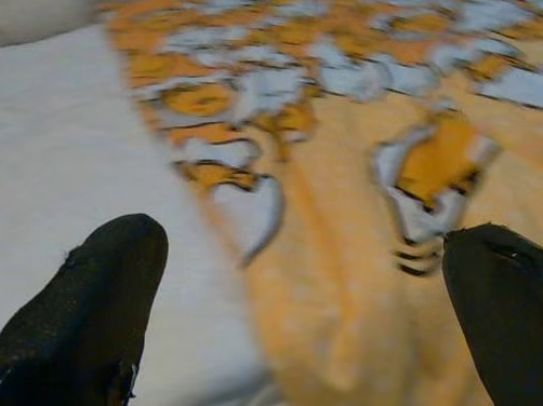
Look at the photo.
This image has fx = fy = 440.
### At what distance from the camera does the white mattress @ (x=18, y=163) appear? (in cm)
58.6

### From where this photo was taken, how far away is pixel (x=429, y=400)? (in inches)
13.0

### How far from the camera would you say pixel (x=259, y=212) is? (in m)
0.416

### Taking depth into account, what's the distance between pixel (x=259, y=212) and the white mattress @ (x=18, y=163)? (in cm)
37.2

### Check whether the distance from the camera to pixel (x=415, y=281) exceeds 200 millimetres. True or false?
true

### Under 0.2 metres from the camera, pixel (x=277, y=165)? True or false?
false

